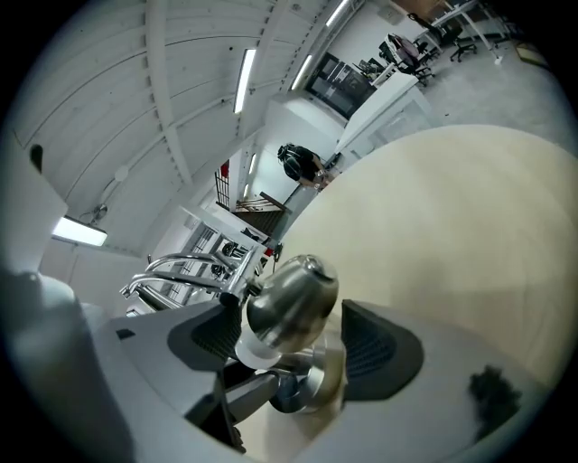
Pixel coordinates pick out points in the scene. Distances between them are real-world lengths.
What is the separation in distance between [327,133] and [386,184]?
15.285 ft

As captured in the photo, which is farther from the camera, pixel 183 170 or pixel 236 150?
pixel 236 150

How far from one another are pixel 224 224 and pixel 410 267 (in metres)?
2.945

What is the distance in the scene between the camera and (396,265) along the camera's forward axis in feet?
0.438

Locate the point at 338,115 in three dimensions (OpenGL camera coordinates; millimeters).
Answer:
(2000, 5031, -4618)

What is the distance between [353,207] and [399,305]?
23.0 cm

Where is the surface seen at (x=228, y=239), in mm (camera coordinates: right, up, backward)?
(-1270, -144, -2598)

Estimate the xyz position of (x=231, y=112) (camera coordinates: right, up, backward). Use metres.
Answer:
(-1.390, 2.763, -2.387)

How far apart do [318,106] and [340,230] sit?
250.48 inches

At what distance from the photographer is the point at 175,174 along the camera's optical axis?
209.7 cm

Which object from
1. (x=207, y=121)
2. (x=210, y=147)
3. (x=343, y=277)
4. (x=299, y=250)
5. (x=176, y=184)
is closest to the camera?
(x=343, y=277)

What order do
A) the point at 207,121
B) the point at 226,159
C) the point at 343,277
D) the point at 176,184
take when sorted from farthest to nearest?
the point at 226,159, the point at 176,184, the point at 207,121, the point at 343,277

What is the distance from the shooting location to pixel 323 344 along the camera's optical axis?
5.15 inches

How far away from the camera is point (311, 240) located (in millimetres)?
408

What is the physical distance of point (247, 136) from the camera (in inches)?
141.25

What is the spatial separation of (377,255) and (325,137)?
4.695 m

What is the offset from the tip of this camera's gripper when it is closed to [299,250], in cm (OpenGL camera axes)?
(3.2, -0.9, -33.5)

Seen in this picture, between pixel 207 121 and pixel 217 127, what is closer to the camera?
pixel 207 121

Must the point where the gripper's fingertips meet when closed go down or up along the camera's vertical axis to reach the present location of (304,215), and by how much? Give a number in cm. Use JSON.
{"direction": "up", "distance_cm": 12.9}

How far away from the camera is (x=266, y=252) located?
2582mm

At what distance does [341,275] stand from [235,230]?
277.1 cm

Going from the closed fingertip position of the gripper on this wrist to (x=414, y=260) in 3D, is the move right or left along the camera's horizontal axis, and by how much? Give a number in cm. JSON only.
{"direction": "right", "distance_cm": 13.8}

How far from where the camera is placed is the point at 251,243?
270.9 cm

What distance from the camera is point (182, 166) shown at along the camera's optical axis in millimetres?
2001

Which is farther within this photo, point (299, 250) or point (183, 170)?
point (183, 170)

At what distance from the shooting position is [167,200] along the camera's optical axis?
226.3 cm

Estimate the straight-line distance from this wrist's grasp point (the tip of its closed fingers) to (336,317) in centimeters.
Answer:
10.9
